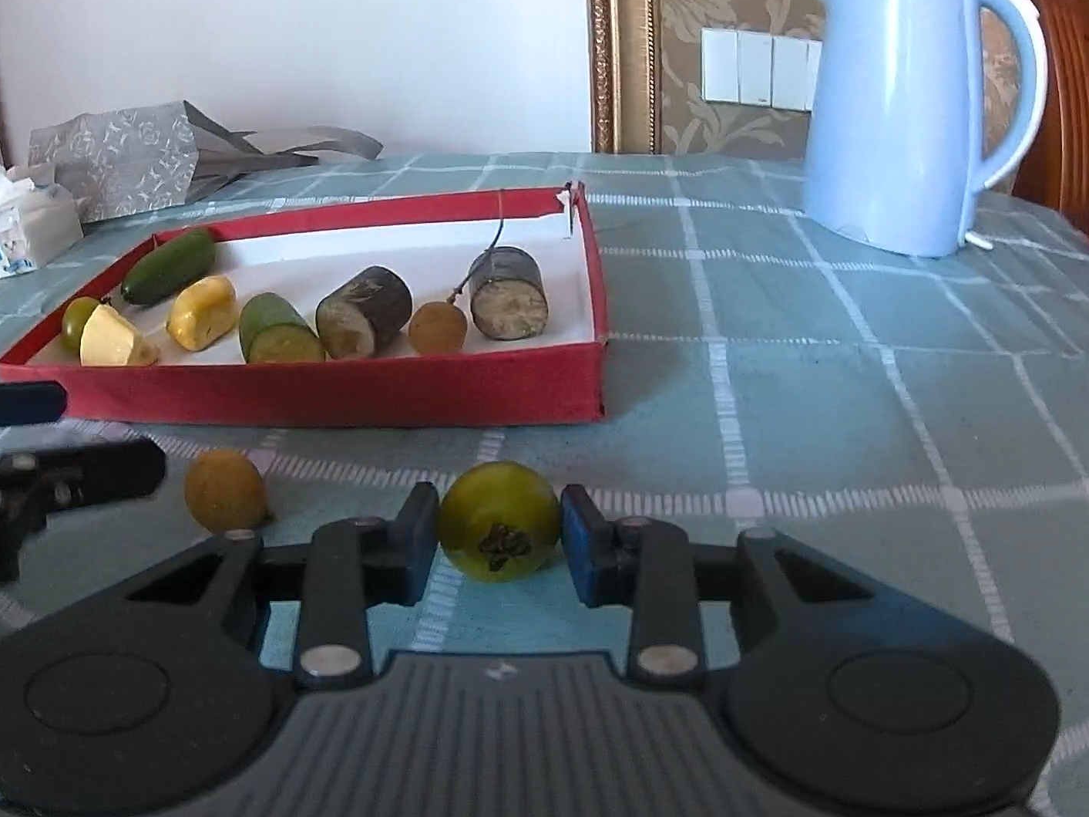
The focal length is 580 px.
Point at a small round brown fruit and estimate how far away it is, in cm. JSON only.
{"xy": [437, 329], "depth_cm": 24.6}
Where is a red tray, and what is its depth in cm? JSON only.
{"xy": [544, 380], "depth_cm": 20.3}
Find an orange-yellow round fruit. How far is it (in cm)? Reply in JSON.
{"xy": [223, 488], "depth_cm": 16.9}
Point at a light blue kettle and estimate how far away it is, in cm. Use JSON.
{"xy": [895, 168], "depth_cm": 32.9}
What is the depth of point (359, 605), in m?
0.069
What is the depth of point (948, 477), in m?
0.168
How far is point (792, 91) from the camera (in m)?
0.573
